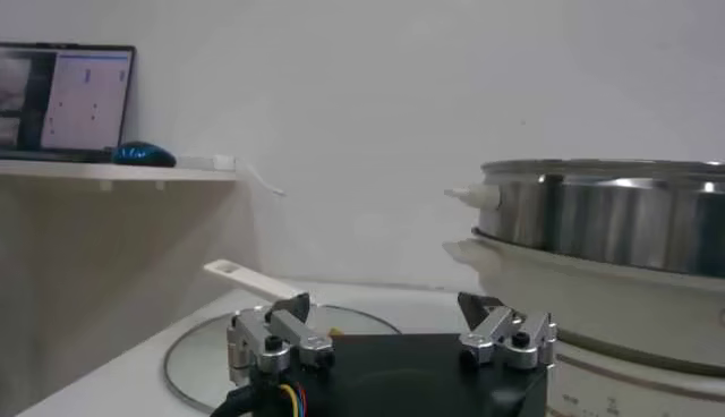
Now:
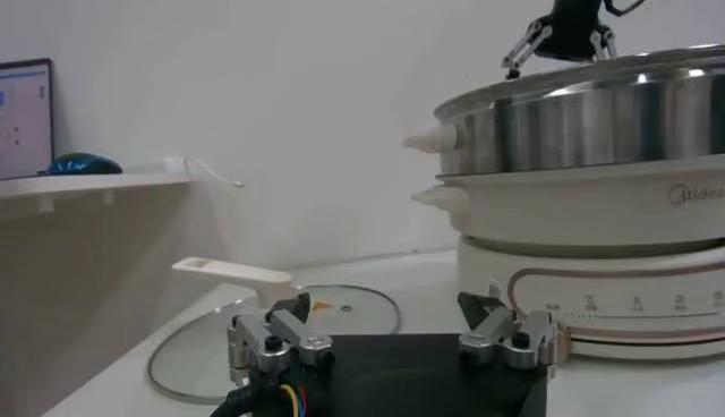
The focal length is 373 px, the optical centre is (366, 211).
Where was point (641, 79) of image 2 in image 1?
[708, 188]
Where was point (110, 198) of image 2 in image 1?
[161, 186]
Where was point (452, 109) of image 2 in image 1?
[500, 170]
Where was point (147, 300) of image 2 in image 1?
[176, 284]
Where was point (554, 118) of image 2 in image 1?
[604, 208]
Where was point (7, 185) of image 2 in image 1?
[76, 167]
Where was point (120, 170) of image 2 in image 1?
[174, 163]
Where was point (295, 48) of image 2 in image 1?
[357, 70]
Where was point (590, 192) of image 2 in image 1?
[631, 292]
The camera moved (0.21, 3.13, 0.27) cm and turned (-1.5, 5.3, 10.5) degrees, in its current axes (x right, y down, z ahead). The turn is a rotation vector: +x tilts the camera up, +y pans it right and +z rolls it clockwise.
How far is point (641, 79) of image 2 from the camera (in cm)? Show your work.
Same point in image 1: (708, 188)
Lens distortion: small
Corrected for the turn = (708, 188) rotated by (1.5, -5.3, -10.5) degrees = (641, 126)
Parallax in y = 126 - 79 = 47 px
Pixels from centre = 126 - 211 = -85 px
Depth = (focal length * move down - pixels from centre * move ahead) / parallax = (373 * 3.13 - (-85) * 0.27) / 47 = (1167.49 - (-22.95)) / 47 = 1190.44 / 47 = 25.3 cm
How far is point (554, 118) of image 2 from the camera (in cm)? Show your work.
Same point in image 1: (604, 208)
Lens distortion: small
Corrected for the turn = (604, 208) rotated by (1.5, -5.3, -10.5) degrees = (554, 161)
Parallax in y = 161 - 118 = 43 px
Pixels from centre = 161 - 211 = -50 px
Depth = (focal length * move down - pixels from centre * move ahead) / parallax = (373 * 3.13 - (-50) * 0.27) / 43 = (1167.49 - (-13.5)) / 43 = 1180.99 / 43 = 27.5 cm
